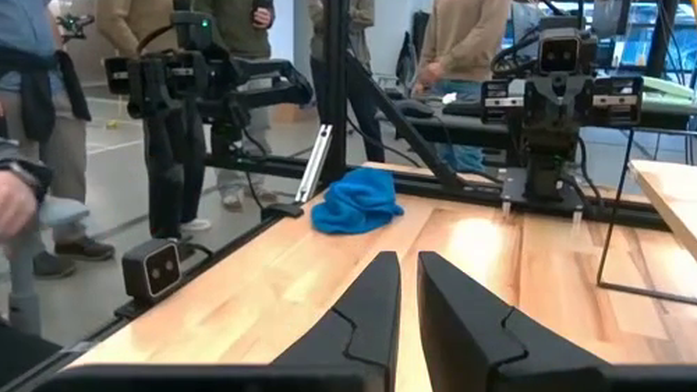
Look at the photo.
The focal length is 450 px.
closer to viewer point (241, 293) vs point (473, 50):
Point (241, 293)
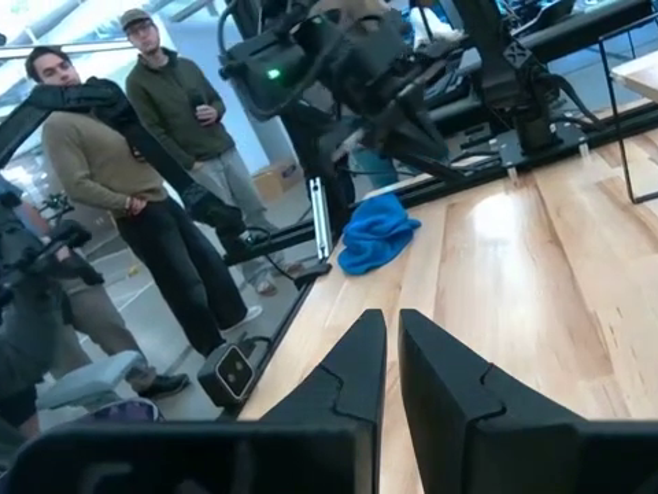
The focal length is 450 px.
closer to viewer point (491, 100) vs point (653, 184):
Point (653, 184)
